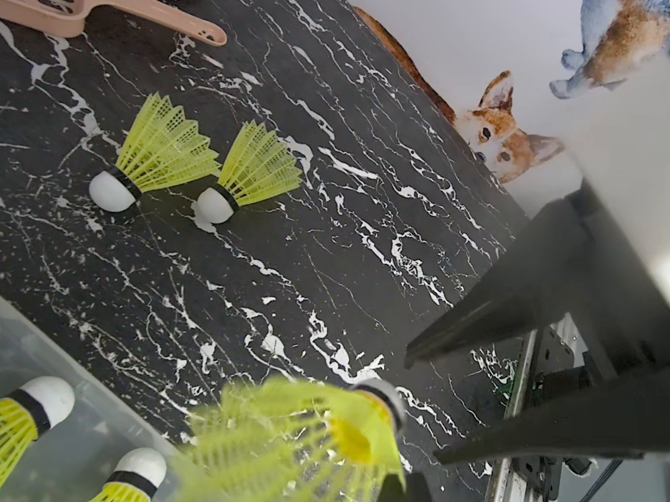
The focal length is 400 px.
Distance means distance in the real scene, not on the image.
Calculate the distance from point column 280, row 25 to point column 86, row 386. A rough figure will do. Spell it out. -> thirty-nine centimetres
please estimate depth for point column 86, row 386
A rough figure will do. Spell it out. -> twenty-five centimetres
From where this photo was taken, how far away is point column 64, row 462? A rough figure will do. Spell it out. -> twenty-five centimetres
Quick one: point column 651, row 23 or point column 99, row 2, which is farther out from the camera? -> point column 651, row 23
